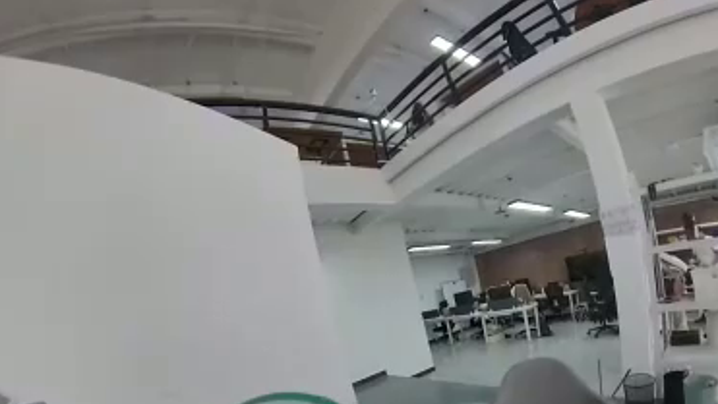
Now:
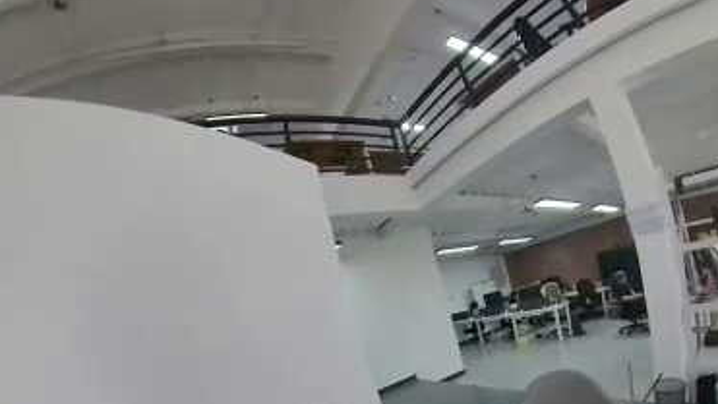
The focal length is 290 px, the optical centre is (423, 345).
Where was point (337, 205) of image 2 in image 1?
[314, 195]
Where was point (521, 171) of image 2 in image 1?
[497, 171]
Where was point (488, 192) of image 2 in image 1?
[464, 191]
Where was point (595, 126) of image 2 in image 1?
[573, 131]
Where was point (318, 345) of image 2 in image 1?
[291, 330]
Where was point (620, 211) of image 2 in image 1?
[591, 217]
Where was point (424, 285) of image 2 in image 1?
[396, 281]
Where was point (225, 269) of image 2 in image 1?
[197, 246]
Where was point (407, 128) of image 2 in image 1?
[386, 123]
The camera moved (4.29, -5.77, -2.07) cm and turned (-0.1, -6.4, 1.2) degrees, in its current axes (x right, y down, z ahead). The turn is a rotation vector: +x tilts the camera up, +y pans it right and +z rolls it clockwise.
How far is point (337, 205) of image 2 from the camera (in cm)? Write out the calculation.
Match in image 1: (314, 195)
Lens distortion: too large to triangulate
Estimated depth ≈ 292.8 cm
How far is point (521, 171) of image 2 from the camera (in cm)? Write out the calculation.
Match in image 1: (497, 171)
Lens distortion: too large to triangulate
Estimated depth ≈ 335.4 cm
